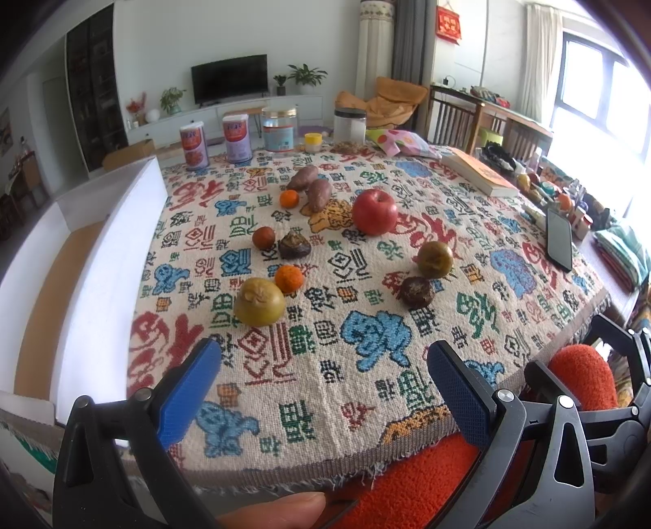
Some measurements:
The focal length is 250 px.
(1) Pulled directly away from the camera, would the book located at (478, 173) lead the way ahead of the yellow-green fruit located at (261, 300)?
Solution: yes
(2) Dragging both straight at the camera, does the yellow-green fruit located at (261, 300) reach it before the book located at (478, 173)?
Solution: yes
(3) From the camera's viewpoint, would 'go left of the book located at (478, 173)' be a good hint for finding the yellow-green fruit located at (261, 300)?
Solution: yes
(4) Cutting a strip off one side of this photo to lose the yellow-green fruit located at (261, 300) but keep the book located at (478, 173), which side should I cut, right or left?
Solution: left
